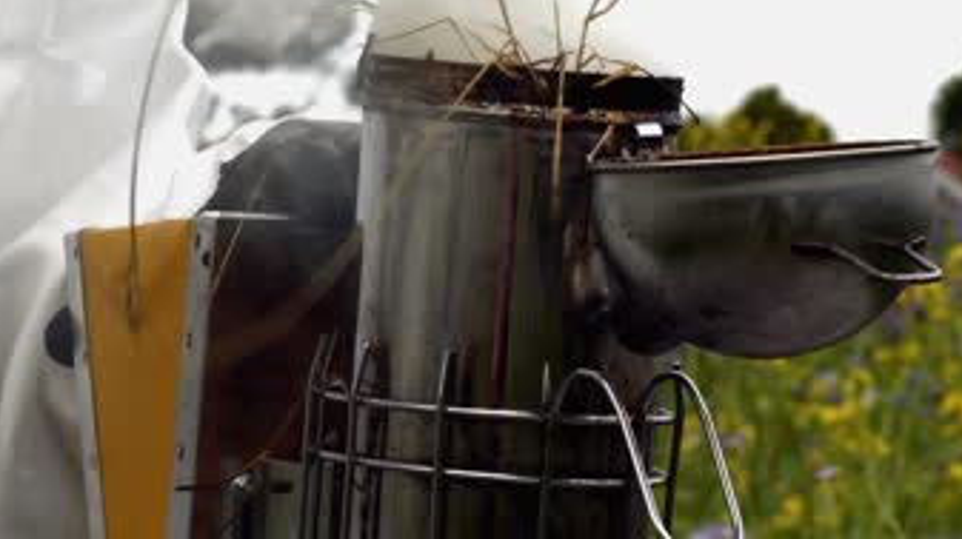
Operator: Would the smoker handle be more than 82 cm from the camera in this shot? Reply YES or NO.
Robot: YES
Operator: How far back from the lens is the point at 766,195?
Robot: 109.2 cm
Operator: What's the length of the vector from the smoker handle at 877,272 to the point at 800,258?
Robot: 2.5 cm
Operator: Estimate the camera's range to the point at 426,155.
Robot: 115.2 cm
